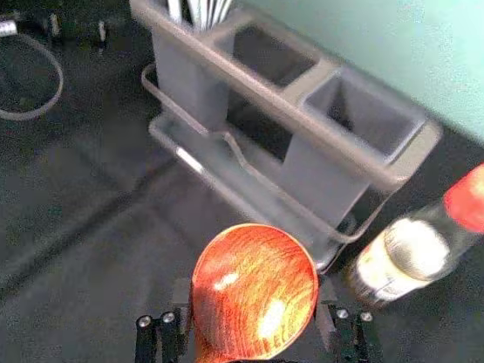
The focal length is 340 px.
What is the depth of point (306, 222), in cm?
28.7
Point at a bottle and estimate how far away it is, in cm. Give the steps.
Position in the image: (422, 247)
Edges: (419, 210), (455, 265)
Apparent size = √((455 − 419)² + (265 − 210)²) = 66 px
Physical size ≈ 4.1 cm
Distance = focal length × physical size / apparent size = 340 × 4.1 / 66 = 21.1 cm
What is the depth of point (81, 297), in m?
0.293
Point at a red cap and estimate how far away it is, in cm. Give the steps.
Position in the image: (476, 202)
Edges: (476, 167), (476, 232)
Apparent size = 232 − 167 = 65 px
Physical size ≈ 3.5 cm
Distance = focal length × physical size / apparent size = 340 × 3.5 / 65 = 18.3 cm
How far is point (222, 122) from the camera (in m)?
0.386
